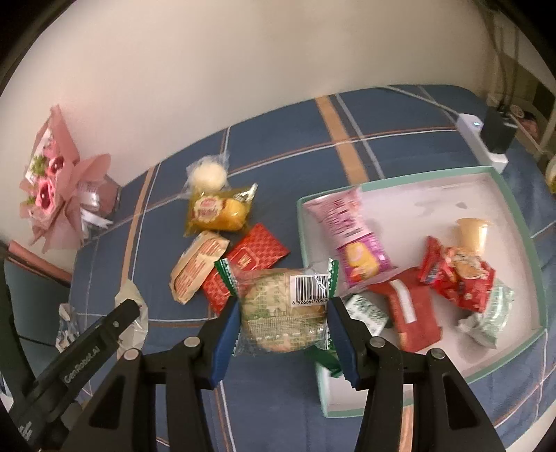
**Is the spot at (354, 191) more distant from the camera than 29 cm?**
no

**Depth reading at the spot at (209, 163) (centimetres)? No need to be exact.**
31

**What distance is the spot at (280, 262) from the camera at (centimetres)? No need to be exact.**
25

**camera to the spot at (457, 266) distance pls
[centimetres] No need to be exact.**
15

